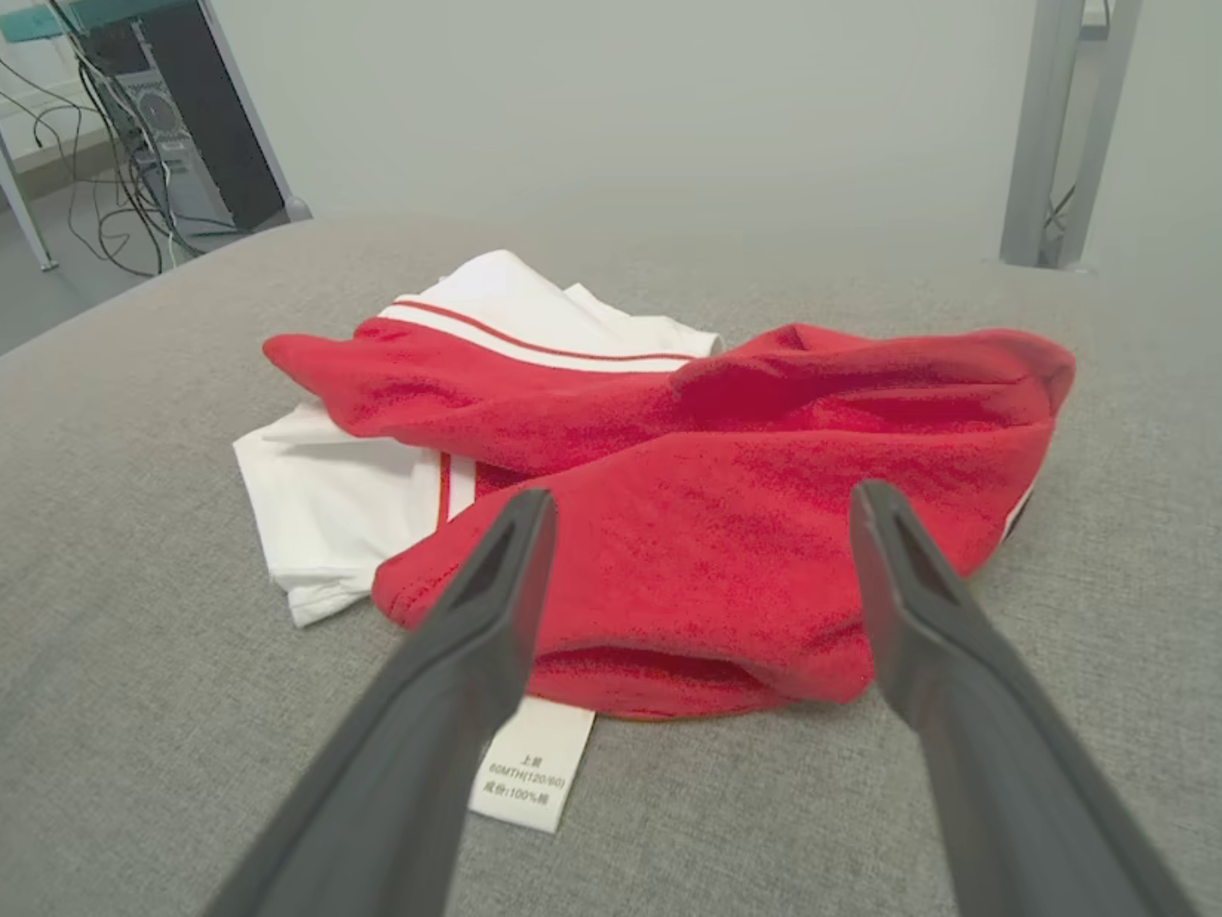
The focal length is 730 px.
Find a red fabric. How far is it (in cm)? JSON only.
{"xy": [699, 462], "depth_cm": 19.3}
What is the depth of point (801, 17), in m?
0.627
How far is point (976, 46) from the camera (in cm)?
58.5
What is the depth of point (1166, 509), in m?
0.232
